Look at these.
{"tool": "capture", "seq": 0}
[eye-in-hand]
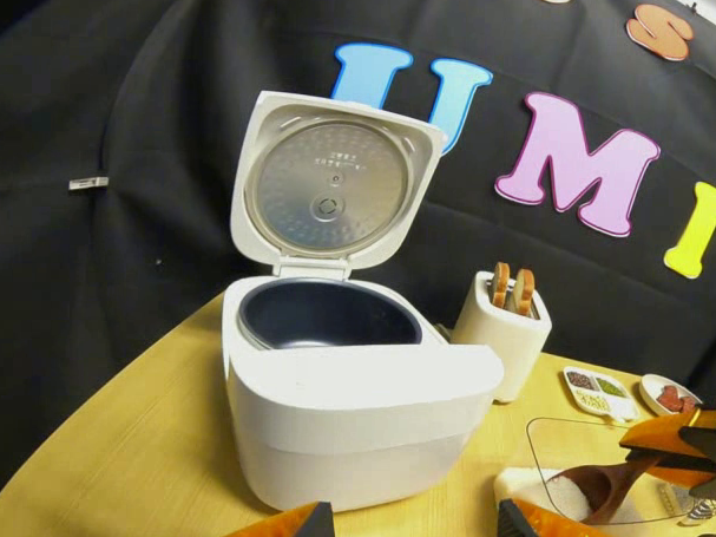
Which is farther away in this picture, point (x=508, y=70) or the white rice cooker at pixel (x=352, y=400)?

Point (x=508, y=70).

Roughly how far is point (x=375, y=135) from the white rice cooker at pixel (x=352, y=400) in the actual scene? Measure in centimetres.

About 34.0 centimeters.

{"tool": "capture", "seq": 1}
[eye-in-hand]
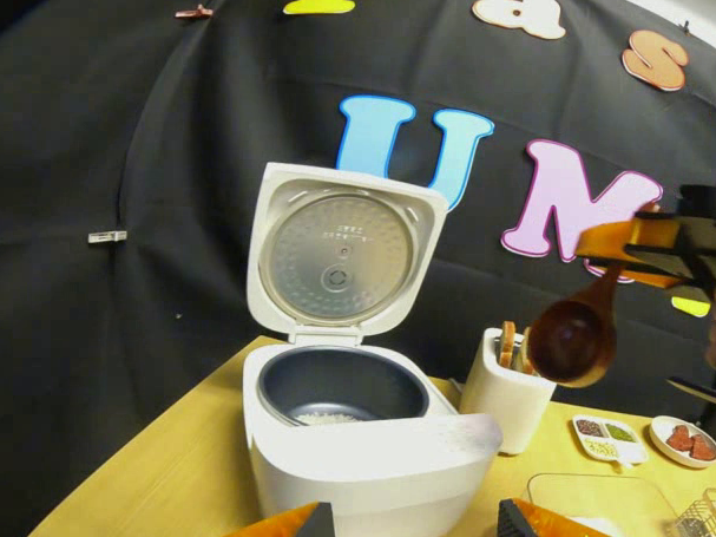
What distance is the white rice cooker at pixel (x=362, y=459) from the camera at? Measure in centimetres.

About 24.9 centimeters.

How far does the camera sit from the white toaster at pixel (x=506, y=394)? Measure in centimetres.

About 49.0 centimeters.

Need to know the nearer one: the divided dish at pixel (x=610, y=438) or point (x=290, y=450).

Point (x=290, y=450).

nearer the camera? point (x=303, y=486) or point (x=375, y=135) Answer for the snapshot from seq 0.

Point (x=303, y=486).

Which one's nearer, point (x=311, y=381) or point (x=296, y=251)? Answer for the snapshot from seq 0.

Point (x=311, y=381).

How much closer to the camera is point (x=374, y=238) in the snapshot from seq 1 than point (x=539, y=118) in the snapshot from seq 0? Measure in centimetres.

20.8 centimeters.

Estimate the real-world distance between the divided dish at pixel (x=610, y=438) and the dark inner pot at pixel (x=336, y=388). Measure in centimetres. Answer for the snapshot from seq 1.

About 55.7 centimeters.

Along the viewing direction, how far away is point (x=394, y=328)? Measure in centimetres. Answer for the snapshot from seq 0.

About 45.2 centimeters.

